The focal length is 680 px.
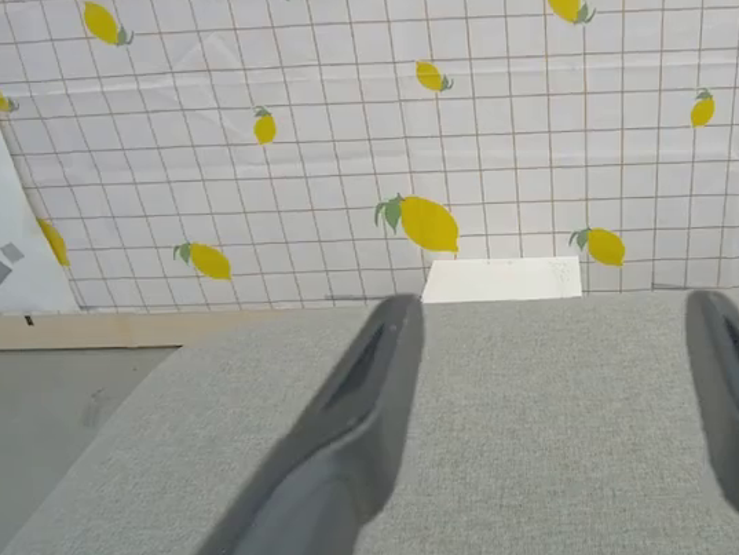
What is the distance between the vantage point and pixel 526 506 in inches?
11.58

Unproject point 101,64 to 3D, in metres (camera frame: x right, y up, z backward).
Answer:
(-0.327, 0.267, -0.926)

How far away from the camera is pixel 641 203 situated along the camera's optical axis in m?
0.852

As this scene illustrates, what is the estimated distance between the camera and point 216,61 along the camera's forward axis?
89.2cm

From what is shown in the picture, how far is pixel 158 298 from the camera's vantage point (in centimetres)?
109.3

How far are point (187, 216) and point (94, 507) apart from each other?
2.209ft

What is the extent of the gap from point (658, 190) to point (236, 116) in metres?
0.554

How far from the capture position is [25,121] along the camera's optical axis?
990mm

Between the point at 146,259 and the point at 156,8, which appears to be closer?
the point at 156,8

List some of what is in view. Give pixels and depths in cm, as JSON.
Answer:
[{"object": "lemon-print panel", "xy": [474, 98], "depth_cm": 83.9}, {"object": "white box", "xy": [501, 280], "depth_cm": 89.6}]

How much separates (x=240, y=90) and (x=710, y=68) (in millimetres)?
583

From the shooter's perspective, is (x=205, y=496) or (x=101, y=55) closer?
(x=205, y=496)

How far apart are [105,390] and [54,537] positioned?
735 millimetres

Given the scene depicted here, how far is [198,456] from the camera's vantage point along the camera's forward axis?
1.267 ft

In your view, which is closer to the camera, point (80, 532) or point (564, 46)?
point (80, 532)

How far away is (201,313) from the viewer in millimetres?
1090

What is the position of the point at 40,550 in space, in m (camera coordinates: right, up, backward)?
(-0.156, -0.131, -0.365)

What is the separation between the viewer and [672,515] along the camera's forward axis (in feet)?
0.885
